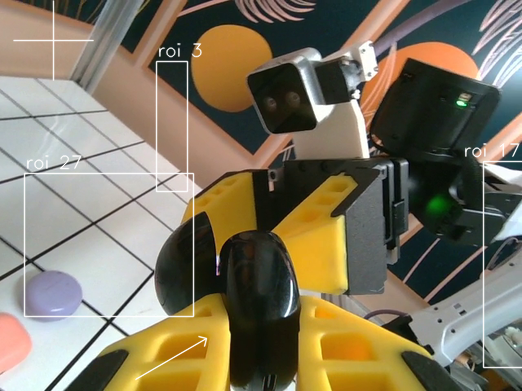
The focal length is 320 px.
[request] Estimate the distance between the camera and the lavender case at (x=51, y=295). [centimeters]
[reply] 29.0
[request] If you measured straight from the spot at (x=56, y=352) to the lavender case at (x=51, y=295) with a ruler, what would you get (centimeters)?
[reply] 5.0
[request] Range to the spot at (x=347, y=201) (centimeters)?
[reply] 13.7
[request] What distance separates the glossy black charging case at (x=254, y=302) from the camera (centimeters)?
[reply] 7.6
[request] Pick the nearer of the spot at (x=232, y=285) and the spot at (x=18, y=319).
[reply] spot at (x=232, y=285)
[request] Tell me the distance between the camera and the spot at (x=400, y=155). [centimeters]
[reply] 22.6
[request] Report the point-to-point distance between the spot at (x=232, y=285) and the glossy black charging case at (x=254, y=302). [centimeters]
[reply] 0.8
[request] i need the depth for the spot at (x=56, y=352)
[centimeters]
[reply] 27.7
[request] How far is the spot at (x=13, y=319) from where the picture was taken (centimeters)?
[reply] 25.8
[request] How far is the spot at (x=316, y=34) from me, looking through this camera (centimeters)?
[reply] 64.0
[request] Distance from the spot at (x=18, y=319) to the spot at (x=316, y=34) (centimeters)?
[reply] 65.0
